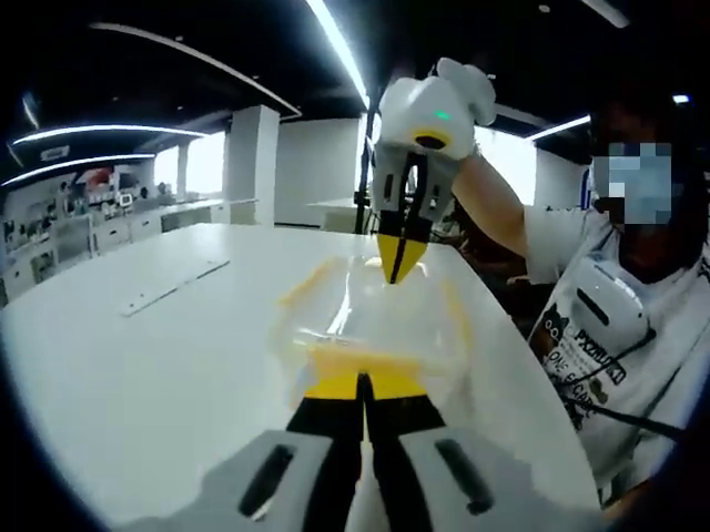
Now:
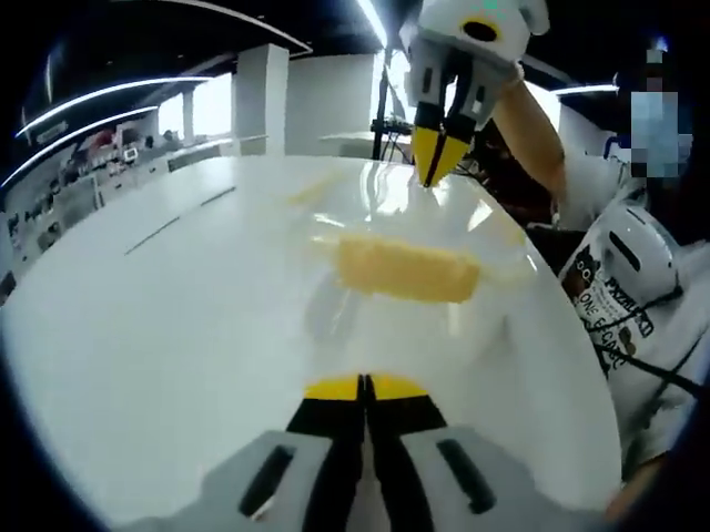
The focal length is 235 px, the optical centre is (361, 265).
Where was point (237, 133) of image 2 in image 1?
[228, 195]
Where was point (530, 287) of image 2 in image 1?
[496, 356]
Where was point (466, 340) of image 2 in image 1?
hidden
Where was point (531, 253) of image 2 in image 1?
[502, 319]
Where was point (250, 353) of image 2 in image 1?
[242, 424]
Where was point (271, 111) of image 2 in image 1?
[261, 175]
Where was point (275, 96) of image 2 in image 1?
[265, 160]
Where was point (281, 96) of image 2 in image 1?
[270, 161]
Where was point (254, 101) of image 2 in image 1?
[245, 163]
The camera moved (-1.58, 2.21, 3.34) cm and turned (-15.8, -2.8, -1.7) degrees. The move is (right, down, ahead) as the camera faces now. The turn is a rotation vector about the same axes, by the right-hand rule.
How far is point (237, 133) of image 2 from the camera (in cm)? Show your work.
In image 1: (228, 195)
Lens distortion: too large to triangulate
Depth by eye ≈ 345.5 cm
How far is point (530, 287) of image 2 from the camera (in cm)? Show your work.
In image 1: (496, 356)
Lens distortion: too large to triangulate
Depth by eye ≈ 19.6 cm
